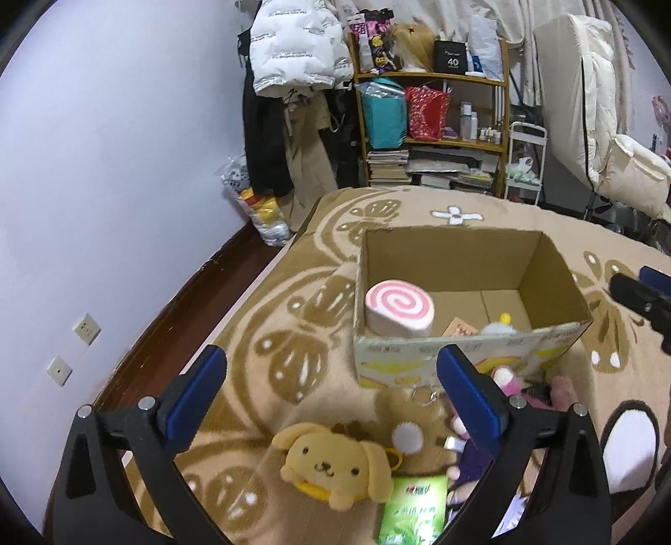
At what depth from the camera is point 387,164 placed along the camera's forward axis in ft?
3.64

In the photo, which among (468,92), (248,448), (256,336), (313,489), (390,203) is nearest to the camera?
(313,489)

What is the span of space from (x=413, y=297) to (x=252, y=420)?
0.23 m

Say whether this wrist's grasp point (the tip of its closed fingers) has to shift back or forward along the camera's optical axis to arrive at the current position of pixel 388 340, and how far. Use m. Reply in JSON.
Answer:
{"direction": "forward", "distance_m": 0.052}

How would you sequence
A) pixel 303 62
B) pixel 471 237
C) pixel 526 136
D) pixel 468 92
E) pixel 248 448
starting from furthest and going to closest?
pixel 468 92, pixel 526 136, pixel 303 62, pixel 471 237, pixel 248 448

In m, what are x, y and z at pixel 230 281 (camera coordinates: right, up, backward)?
(-0.489, -0.034, -1.176)

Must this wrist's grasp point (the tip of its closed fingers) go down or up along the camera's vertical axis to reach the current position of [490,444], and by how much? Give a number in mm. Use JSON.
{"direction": "down", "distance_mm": 17}

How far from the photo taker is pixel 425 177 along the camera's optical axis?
112.6 cm

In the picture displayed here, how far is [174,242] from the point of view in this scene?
3.037ft

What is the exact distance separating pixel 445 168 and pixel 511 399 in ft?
4.07

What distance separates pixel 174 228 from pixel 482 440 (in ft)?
3.70

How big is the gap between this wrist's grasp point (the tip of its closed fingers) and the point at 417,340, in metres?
0.08

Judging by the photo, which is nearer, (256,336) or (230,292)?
(256,336)

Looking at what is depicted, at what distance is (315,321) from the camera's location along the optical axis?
1.133 ft

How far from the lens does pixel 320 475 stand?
161 mm

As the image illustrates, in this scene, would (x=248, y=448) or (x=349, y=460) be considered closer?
(x=349, y=460)

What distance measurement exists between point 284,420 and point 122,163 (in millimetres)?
955

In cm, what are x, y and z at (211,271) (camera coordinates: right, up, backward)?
(-56.7, 1.0, -113.3)

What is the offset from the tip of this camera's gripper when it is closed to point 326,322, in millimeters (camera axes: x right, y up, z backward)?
(-7, -29, -210)

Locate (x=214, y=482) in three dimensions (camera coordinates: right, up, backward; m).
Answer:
(-0.126, -0.224, -0.188)

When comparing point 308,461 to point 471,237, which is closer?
point 308,461

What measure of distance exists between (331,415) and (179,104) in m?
1.16

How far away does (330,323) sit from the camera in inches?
13.31

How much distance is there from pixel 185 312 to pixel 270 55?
3.493 feet

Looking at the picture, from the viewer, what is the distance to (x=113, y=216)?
2.106ft

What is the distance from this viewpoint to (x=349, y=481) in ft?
0.50

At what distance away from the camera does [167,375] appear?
79.1cm
